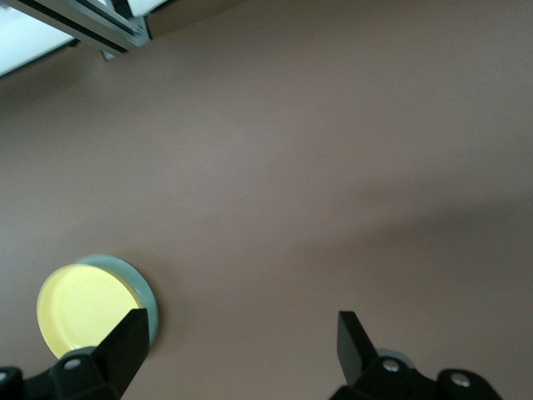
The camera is 0.44 metres above the work surface.
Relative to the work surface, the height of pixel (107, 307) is 0.04 metres.
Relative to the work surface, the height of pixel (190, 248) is 0.00 metres.
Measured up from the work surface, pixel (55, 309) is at 0.04 metres.
